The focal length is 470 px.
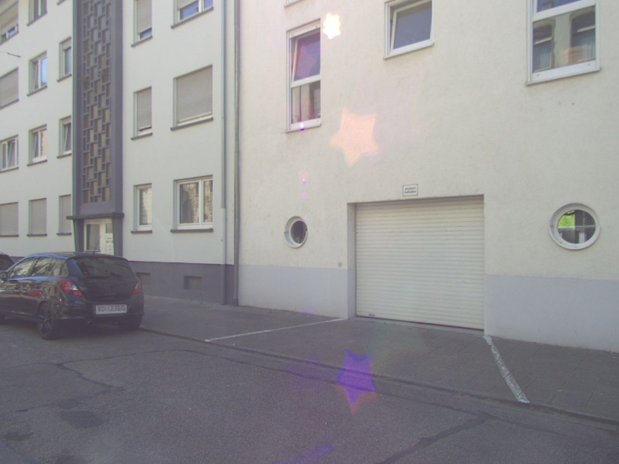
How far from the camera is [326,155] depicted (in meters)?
9.80

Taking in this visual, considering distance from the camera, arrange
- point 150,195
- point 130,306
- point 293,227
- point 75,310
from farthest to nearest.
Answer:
point 150,195 > point 293,227 > point 130,306 > point 75,310

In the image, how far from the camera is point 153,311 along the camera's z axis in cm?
1061

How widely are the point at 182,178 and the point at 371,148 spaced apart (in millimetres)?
5954

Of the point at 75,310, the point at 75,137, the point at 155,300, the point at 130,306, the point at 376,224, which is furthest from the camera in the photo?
the point at 75,137

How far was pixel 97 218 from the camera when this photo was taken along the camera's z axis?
50.9ft

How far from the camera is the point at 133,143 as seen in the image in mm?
14273

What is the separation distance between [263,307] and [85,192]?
9095 millimetres

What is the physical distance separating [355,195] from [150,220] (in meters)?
7.03

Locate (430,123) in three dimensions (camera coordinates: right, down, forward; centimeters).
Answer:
(215, -187, 842)

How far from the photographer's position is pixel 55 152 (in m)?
17.5

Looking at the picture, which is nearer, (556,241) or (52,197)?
(556,241)

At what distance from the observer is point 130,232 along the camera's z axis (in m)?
14.2

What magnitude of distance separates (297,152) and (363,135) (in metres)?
1.68

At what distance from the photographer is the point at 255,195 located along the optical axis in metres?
11.1

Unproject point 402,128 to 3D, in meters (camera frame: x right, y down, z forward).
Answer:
(1.70, -1.87, 8.74)

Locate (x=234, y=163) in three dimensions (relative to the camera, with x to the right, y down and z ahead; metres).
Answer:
(-1.83, -1.63, 11.50)

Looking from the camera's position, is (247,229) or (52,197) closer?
(247,229)

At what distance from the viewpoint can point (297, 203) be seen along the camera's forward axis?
10251mm

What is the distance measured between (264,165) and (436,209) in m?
4.19

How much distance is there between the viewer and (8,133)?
20.4 meters

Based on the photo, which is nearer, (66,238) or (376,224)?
(376,224)

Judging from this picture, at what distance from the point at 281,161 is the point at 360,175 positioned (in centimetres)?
213
